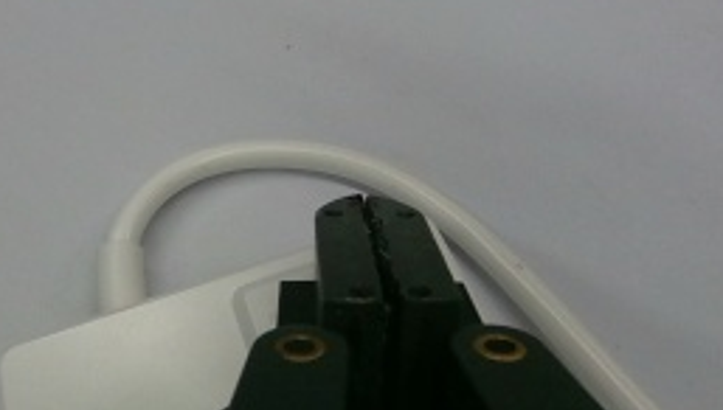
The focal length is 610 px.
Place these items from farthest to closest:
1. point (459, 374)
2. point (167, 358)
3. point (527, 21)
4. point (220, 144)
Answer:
point (527, 21) → point (220, 144) → point (167, 358) → point (459, 374)

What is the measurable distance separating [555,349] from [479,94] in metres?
0.074

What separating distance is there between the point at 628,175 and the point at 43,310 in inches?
5.76

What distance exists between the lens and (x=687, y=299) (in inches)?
5.79

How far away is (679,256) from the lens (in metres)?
0.153

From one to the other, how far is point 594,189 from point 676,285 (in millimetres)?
29

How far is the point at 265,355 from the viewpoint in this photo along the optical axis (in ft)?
0.230

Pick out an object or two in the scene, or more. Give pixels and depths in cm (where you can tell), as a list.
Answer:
- cable [254, 155]
- power strip [125, 366]: 10.0 cm

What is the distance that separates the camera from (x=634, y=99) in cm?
17.8

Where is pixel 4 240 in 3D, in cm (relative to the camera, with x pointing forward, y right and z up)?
(13.5, -8.3, -0.8)

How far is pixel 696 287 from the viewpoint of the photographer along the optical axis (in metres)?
0.149

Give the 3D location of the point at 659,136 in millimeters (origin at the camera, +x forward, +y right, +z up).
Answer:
(172, 80, 19)

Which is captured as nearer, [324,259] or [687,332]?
[324,259]

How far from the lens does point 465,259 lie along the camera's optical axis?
0.146m

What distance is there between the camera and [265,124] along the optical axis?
0.160m

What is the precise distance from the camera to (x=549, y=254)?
0.149 metres

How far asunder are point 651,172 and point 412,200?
0.065 m

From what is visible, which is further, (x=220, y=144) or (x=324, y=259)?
(x=220, y=144)
